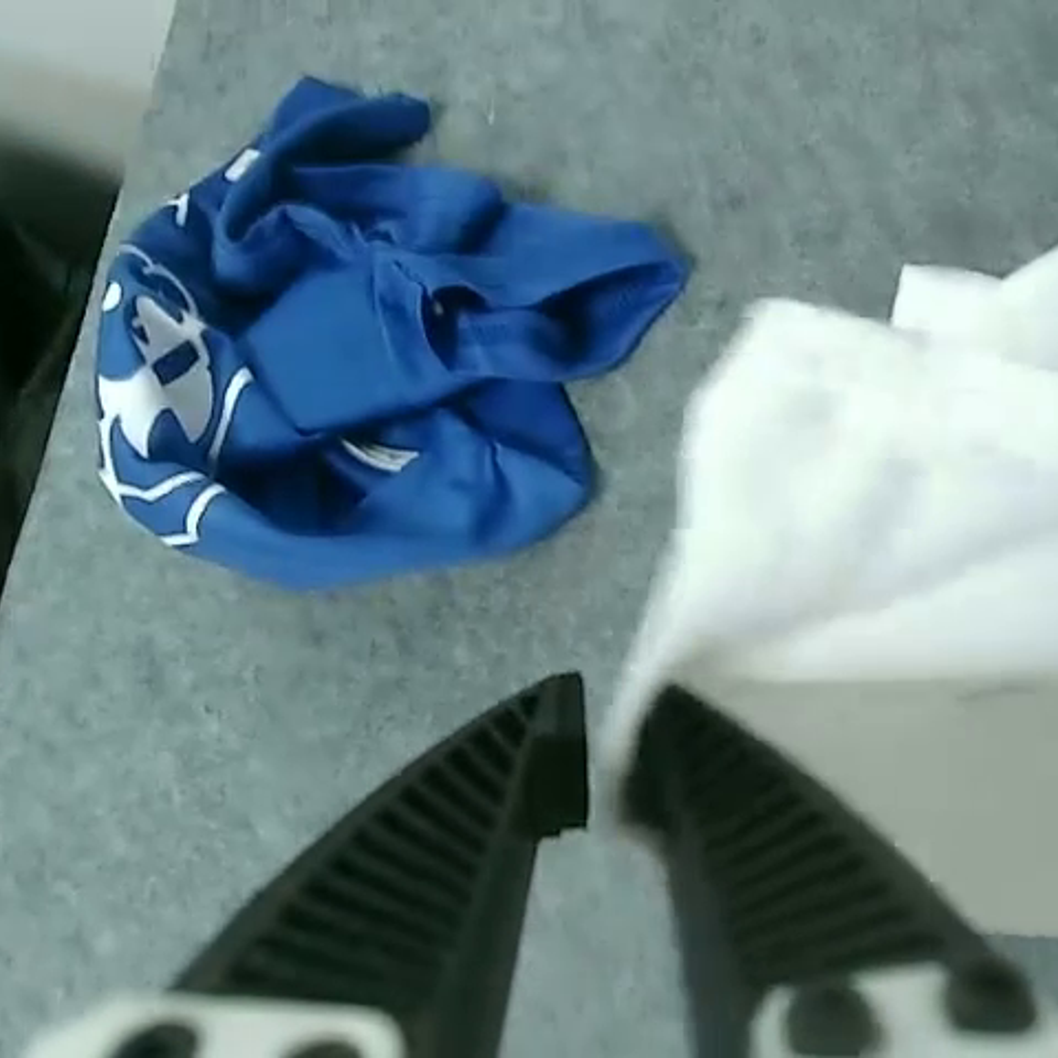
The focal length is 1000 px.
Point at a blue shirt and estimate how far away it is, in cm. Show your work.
Pixel: (340, 351)
Opposite edges: (263, 578), (444, 168)
Apparent size = √((444 − 263)² + (578 − 168)²) = 448 px
Real size ≈ 13.0 cm
Distance = focal length × real size / apparent size = 1000 × 13.0 / 448 = 29.0 cm
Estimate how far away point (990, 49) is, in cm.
27.6
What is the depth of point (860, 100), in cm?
28.4
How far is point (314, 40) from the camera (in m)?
0.343
